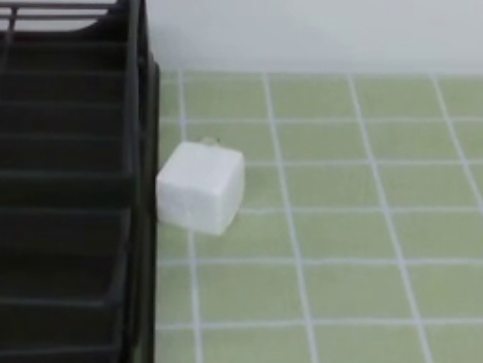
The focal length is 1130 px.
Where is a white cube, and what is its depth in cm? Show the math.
Pixel: (203, 178)
Endpoints: (160, 175), (241, 197)
Apparent size = √((241 - 160)² + (197 - 175)²) = 84 px
Actual size ≈ 4.3 cm
Depth = focal length × actual size / apparent size = 1130 × 4.3 / 84 = 57.8 cm
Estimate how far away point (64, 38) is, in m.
0.67
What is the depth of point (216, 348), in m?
0.49
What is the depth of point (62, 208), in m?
0.40
